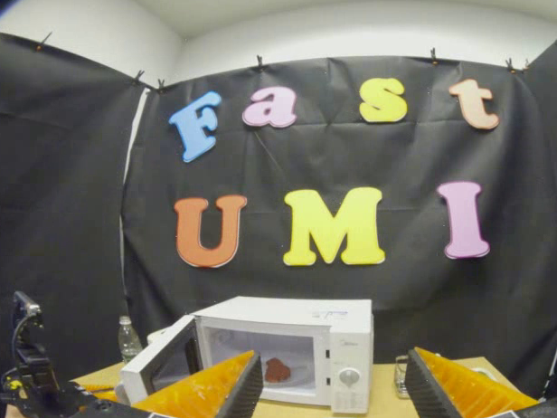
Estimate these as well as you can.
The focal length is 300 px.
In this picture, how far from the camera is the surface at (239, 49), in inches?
64.2 inches

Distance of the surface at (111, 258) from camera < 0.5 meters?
no

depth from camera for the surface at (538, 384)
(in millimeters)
573 millimeters

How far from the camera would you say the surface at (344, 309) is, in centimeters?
68.1 centimeters

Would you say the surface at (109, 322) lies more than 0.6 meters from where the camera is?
yes

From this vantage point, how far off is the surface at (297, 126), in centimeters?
116.0 centimeters

